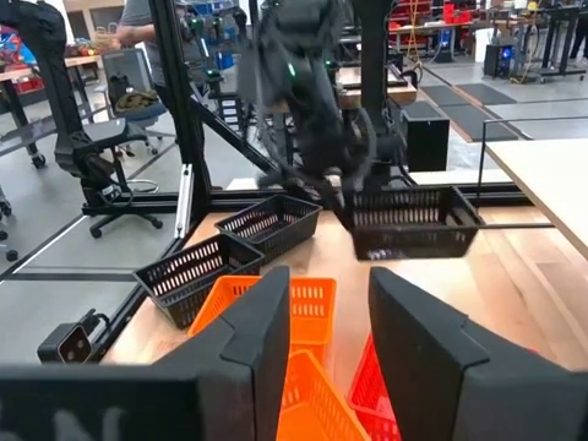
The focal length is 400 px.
> Does the red basket at (368, 397) need to move down or up in the image so that it reaches the orange basket at (312, 292)?
Up
> Looking at this photo, which direction (right or left) should the gripper shift to line up with the red basket at (368, 397)?
Right
> Moving forward 82 centimetres, would the gripper's fingertips stop short of the orange basket at (312, 292)?
No
